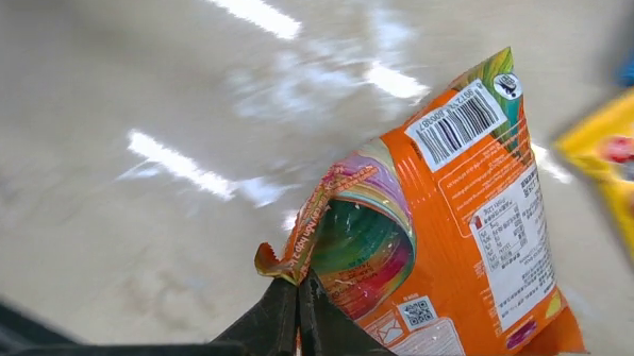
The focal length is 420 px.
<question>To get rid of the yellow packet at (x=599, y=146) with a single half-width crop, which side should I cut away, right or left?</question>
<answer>right</answer>
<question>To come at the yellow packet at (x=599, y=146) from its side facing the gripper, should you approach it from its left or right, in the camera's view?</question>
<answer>left</answer>
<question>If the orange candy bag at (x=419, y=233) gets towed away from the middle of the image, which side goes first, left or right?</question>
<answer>right</answer>
